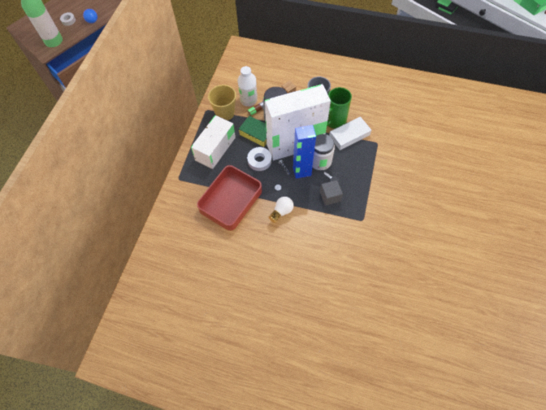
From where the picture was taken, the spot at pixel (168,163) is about 1.82 m away.
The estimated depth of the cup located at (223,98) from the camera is 1.37 m.
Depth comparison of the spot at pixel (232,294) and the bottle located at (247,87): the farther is the bottle located at (247,87).
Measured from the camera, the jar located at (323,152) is 1.20 m away.
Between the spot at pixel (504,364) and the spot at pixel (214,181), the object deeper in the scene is the spot at pixel (214,181).
